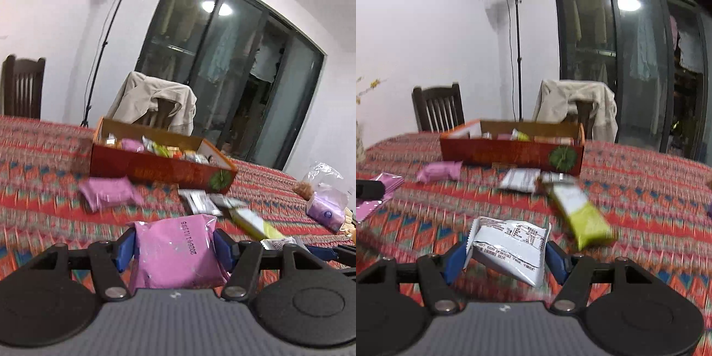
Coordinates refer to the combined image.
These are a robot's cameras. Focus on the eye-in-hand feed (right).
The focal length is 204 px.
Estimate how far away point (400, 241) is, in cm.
25.2
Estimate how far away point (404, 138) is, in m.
0.806
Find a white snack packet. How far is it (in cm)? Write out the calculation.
Location: (513, 252)
Edges: (467, 245), (544, 256)
Size in pixels = √((544 - 467)² + (256 - 245)²) = 78 px
Physical size ≈ 5.2 cm
Distance from the camera = focal length · physical size / size in pixels = 204 · 5.2 / 78 = 13.6 cm
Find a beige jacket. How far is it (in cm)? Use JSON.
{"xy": [575, 91], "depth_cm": 111.3}
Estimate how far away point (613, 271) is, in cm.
8.2
